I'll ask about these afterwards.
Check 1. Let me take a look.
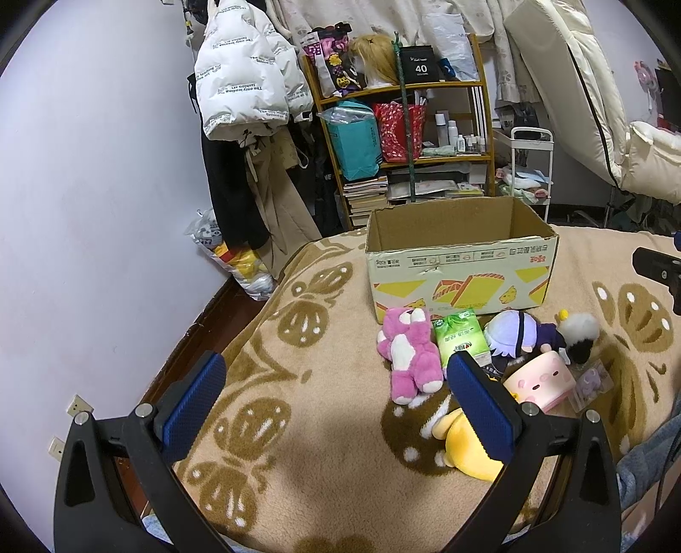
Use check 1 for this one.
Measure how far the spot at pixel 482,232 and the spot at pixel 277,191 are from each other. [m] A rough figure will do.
About 0.86 m
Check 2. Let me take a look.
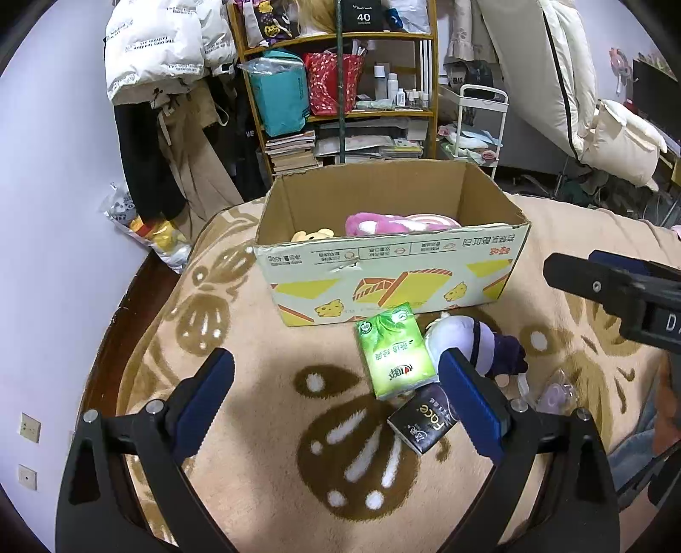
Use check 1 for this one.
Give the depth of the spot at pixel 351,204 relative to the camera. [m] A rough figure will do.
About 1.12 m
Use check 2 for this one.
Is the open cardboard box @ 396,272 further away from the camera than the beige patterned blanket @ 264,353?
No
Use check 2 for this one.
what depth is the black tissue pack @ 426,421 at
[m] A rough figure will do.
About 0.19 m
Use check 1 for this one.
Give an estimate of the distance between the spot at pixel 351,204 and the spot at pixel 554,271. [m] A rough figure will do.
About 0.90 m
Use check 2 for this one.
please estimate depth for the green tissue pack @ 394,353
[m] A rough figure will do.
About 0.21 m
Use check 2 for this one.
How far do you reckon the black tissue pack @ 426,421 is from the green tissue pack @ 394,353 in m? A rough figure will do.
About 0.07 m
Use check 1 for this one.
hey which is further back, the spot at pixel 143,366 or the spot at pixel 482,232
The spot at pixel 143,366
